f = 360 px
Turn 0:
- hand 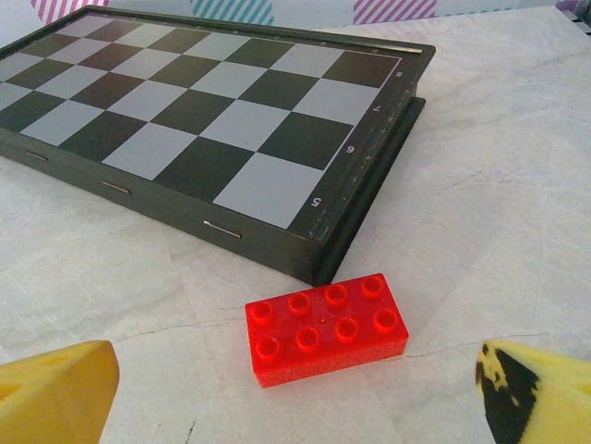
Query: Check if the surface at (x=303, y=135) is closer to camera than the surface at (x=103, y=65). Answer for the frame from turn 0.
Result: yes
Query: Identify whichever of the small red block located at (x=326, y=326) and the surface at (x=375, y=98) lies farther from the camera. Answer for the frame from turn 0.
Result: the surface at (x=375, y=98)
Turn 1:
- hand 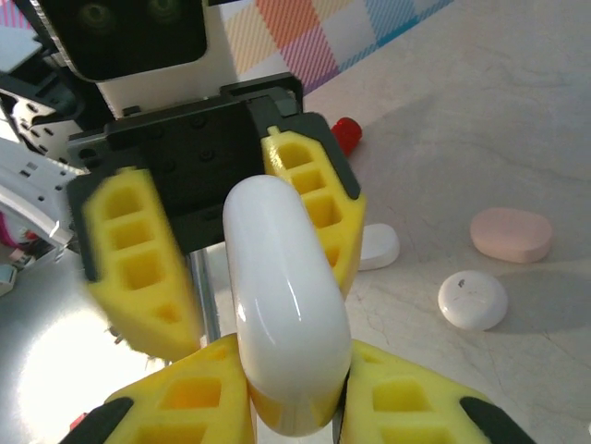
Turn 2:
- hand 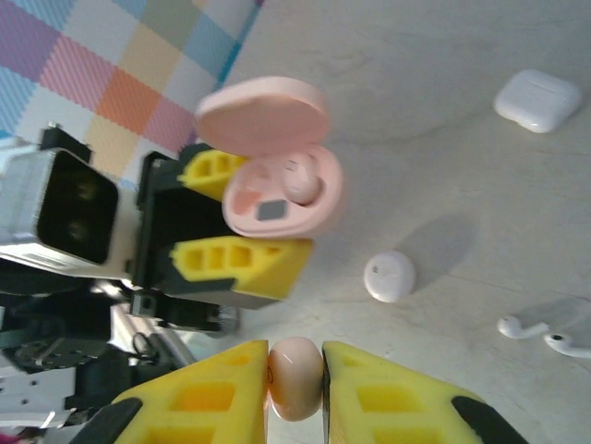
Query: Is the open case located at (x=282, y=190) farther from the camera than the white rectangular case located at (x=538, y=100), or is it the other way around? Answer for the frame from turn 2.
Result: the white rectangular case
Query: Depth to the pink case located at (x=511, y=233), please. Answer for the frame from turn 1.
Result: 0.292 m
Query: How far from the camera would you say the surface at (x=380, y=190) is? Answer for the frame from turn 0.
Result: 0.223 m
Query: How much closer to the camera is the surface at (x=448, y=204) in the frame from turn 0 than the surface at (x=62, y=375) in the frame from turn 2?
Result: 0.199 m
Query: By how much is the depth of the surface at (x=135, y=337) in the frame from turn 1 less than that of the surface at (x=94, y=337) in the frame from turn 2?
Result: 0.181 m
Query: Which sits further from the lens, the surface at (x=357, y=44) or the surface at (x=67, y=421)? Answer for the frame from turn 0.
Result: the surface at (x=357, y=44)
